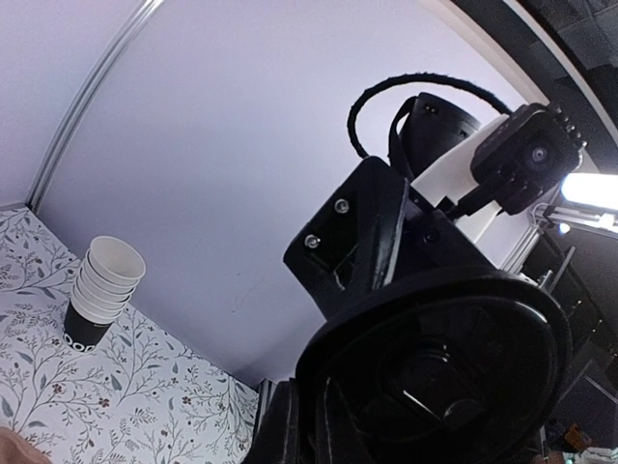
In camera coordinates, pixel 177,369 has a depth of 22.1 in.
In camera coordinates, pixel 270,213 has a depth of 26.3 in.
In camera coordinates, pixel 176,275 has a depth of 26.9 in.
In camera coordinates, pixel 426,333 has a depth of 3.5 in.
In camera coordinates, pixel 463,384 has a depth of 3.5 in.
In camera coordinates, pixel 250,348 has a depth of 28.3 in.
